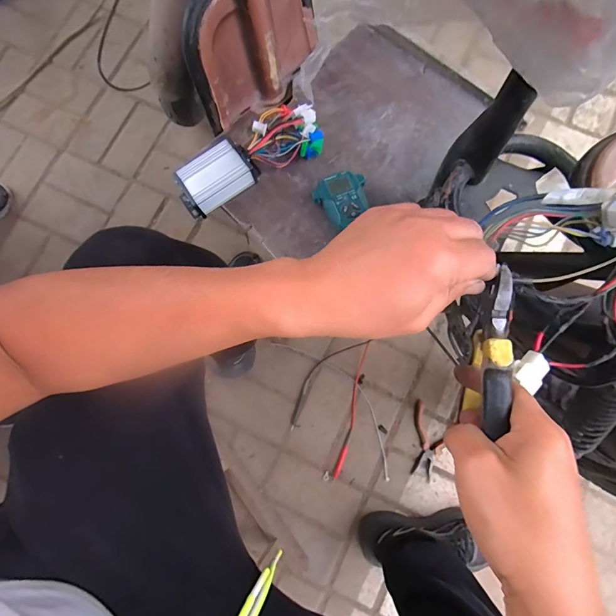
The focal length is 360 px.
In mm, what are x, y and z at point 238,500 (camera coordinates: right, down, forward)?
(-141, 394, 738)

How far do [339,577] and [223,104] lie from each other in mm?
884

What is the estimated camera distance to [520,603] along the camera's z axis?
180 millimetres

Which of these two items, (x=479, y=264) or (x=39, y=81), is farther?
(x=39, y=81)

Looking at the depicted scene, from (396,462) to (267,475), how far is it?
26.5 centimetres

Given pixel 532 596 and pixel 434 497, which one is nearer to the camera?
pixel 532 596

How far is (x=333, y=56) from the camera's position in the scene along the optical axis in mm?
627

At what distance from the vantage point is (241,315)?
0.219 meters

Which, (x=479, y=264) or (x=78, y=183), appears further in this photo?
(x=78, y=183)

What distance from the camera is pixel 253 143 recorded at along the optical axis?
55.3 cm

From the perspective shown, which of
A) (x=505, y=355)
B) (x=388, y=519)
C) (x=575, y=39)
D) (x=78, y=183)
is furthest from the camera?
(x=78, y=183)

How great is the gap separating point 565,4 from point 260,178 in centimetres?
45.4

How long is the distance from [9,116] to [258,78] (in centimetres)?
76.1

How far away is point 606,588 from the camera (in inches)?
27.69

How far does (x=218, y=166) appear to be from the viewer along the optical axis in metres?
0.540

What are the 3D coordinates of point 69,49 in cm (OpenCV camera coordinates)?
(-62.3, -67.5, 94.4)

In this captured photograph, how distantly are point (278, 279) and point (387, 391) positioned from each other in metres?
0.607

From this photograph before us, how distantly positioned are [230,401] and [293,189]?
0.461 meters

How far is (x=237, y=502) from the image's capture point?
2.425ft

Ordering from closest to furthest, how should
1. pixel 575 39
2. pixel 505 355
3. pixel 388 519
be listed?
pixel 575 39
pixel 505 355
pixel 388 519

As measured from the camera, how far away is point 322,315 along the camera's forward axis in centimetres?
21.5

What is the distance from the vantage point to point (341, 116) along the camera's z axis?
1.929 ft

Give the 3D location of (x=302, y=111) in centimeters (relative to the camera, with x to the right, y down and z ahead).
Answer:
(-0.9, -30.0, 55.3)
